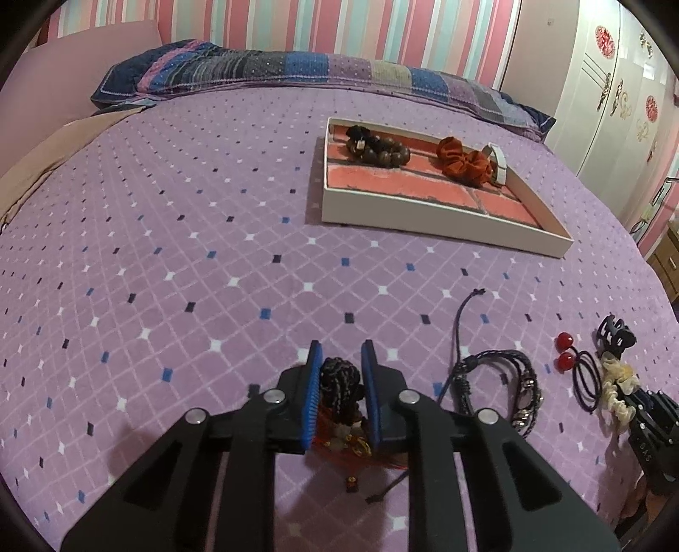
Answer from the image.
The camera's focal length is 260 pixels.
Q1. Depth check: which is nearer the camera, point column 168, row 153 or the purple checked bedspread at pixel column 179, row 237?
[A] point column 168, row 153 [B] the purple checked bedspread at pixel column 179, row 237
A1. [B] the purple checked bedspread at pixel column 179, row 237

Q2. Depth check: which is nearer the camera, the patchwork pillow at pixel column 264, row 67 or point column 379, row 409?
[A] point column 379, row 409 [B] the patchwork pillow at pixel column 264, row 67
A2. [A] point column 379, row 409

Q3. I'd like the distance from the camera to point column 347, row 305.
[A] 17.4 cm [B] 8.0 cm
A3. [A] 17.4 cm

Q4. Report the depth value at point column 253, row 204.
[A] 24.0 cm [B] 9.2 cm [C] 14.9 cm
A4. [A] 24.0 cm

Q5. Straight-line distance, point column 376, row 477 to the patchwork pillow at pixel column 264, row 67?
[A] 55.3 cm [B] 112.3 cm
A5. [B] 112.3 cm

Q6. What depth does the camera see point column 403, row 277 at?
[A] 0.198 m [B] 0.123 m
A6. [A] 0.198 m

